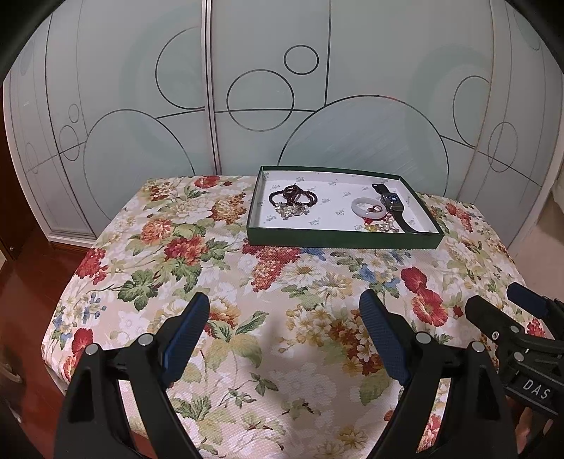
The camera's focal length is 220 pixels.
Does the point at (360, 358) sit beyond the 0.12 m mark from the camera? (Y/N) Y
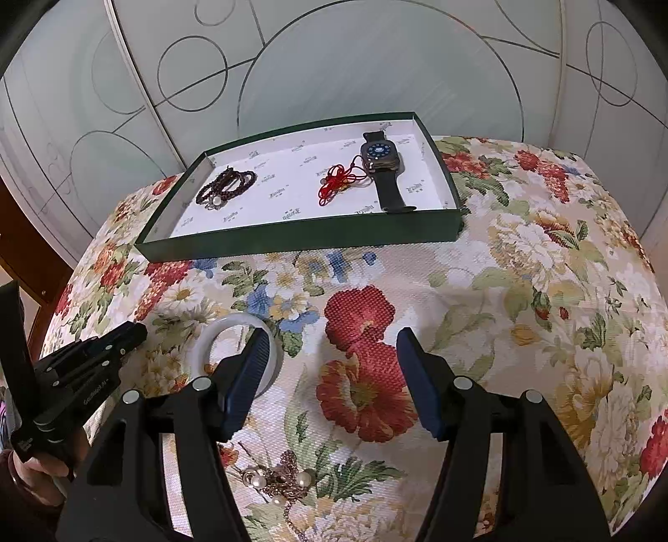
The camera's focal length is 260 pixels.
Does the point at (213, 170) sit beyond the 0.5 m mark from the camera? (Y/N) N
